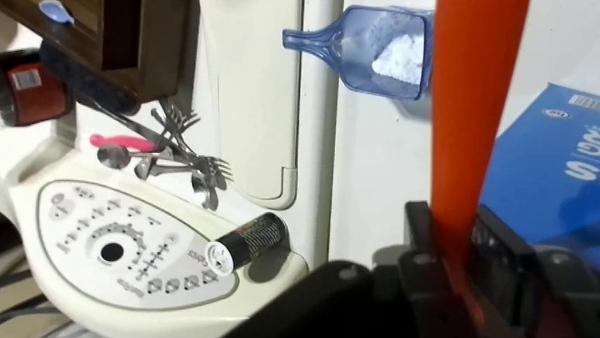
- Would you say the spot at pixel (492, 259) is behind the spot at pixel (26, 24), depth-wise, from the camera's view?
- No
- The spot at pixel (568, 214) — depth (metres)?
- Approx. 0.216m
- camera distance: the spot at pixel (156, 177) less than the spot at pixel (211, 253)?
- No
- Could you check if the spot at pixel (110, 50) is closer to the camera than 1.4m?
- Yes
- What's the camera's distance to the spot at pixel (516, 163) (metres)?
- Approx. 0.262m
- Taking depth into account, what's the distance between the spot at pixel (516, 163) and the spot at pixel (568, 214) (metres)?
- Approx. 0.051m
